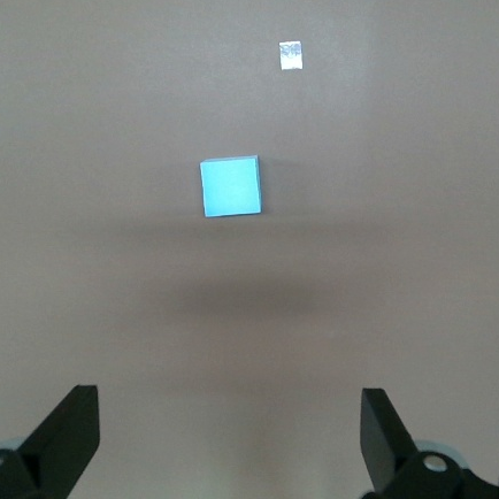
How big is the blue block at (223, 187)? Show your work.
Physical span: about 6.1 cm
Edges: (203, 189), (259, 184)
Span in the image = sqrt((259 - 203)^2 + (189 - 184)^2) = 56 px
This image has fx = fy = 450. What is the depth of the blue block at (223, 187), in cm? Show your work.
Distance = focal length * physical span / span in the image = 450 * 6.1 / 56 = 49.0 cm
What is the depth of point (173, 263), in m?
0.56
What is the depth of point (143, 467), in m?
0.64
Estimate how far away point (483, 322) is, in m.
0.58
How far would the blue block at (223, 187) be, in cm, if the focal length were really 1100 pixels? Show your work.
Distance = focal length * physical span / span in the image = 1100 * 6.1 / 56 = 119.8 cm
